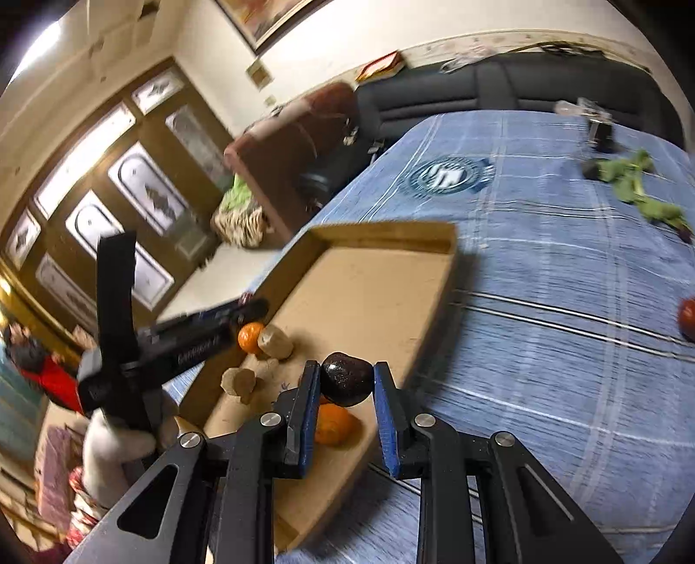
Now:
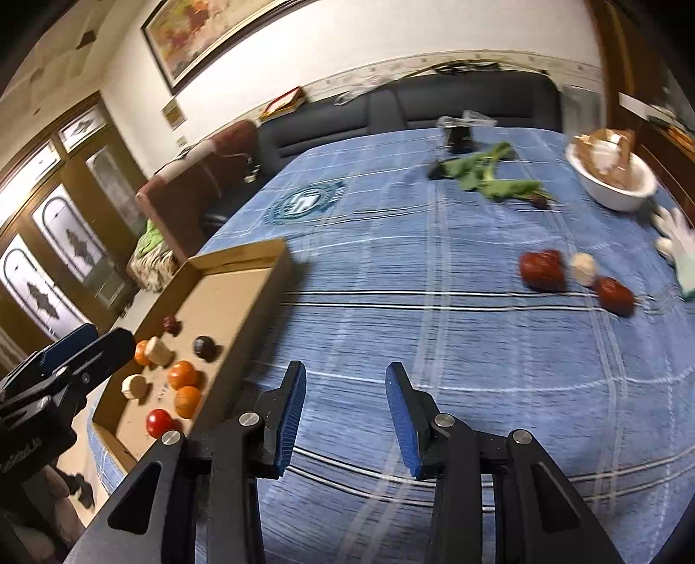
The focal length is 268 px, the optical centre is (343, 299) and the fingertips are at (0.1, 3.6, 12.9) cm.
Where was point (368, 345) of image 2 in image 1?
[555, 376]
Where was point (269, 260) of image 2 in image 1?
[425, 244]
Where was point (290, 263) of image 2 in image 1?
[457, 252]
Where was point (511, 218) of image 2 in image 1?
[668, 249]
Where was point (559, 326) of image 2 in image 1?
out of view
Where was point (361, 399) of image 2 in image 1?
[549, 440]
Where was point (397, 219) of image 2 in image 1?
[565, 221]
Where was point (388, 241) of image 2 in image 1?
[568, 249]
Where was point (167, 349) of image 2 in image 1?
[287, 339]
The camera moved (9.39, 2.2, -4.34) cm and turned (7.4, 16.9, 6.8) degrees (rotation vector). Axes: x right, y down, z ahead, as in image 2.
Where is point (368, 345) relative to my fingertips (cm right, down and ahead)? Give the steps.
In image 1: (555, 376)
Lens distortion: too large to triangulate
Depth by eye ~ 21.7 cm
Right of the camera ~ 2.0 cm
Down from the camera ~ 3.9 cm
From the fingertips = (right, down, depth) - fingertips = (2.0, 3.9, 21.7) - (0.1, 3.6, 12.9) = (1.9, 0.3, 8.8) cm
Between the fingers? no
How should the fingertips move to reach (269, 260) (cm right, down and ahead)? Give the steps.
In image 1: (425, 244)
Lens distortion: too large to triangulate
Depth by eye ~ 32.7 cm
Right of the camera ~ -9.3 cm
Down from the camera ~ -4.8 cm
From the fingertips = (right, down, depth) - fingertips = (-9.3, -4.8, 32.7) - (0.1, 3.6, 12.9) = (-9.4, -8.4, 19.8) cm
Between the fingers? no
